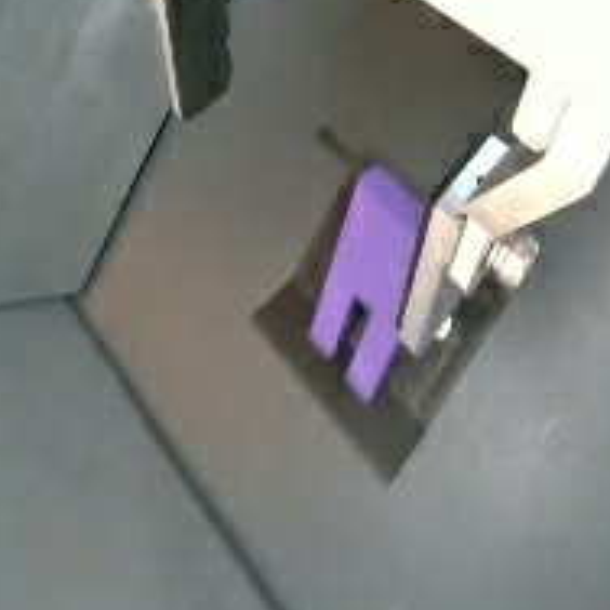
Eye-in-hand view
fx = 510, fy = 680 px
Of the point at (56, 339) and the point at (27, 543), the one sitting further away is the point at (56, 339).
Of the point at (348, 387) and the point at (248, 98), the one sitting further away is the point at (248, 98).
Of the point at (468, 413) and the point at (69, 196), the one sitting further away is the point at (69, 196).
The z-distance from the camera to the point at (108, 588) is 14 inches.
